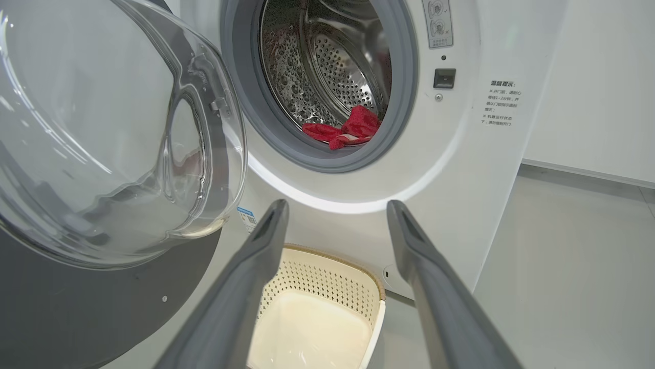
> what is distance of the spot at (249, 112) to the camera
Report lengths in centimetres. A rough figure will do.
Roughly 45 centimetres
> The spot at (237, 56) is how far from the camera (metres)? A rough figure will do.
Roughly 0.40 metres
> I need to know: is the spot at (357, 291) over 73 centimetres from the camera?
No
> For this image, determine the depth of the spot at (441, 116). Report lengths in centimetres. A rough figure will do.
Roughly 29 centimetres
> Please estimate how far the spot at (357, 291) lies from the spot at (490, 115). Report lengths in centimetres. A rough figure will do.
Roughly 37 centimetres
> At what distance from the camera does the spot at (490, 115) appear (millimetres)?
Roughly 251 millimetres
